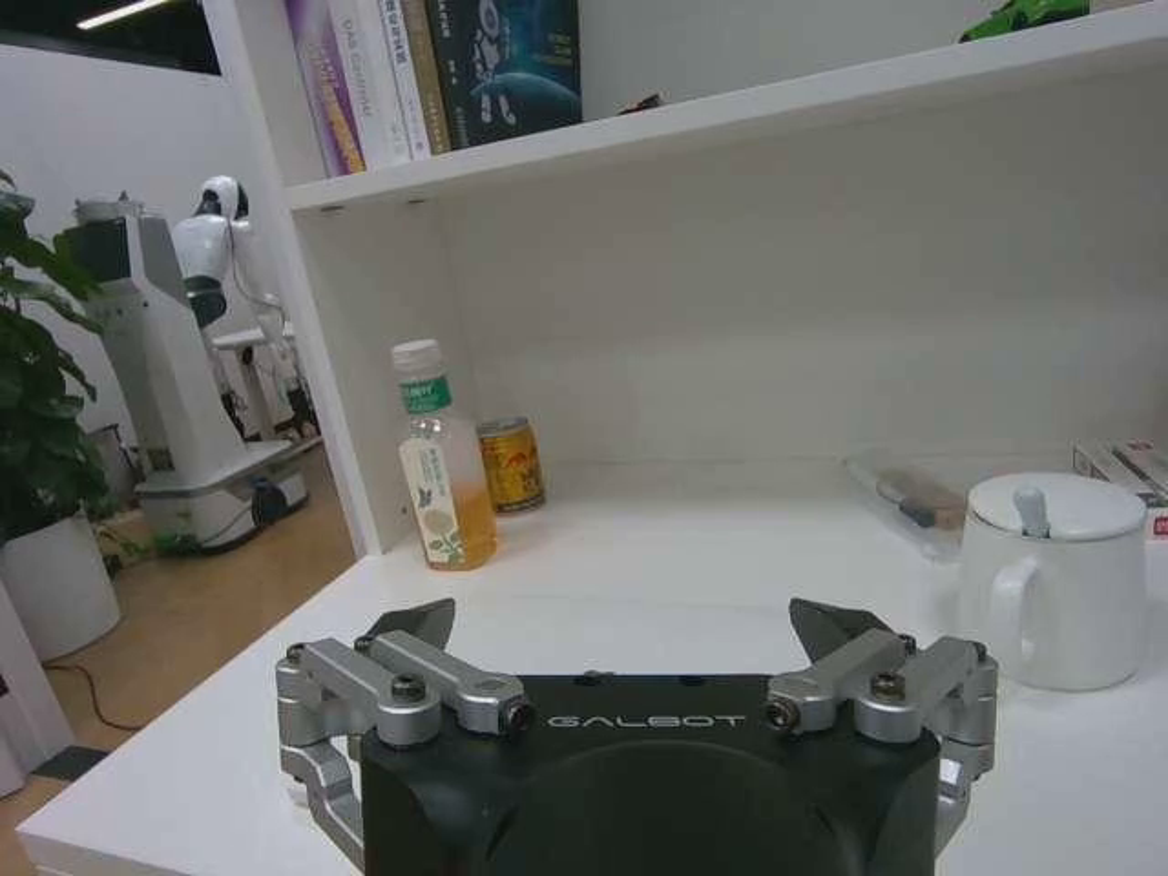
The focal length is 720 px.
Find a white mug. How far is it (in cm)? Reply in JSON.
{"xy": [1052, 597], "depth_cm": 37.0}
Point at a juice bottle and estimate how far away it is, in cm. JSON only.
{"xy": [440, 455], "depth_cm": 60.6}
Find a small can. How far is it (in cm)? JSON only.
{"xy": [508, 448], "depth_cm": 72.2}
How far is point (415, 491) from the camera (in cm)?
62.4
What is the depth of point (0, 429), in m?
1.965
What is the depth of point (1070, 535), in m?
0.361
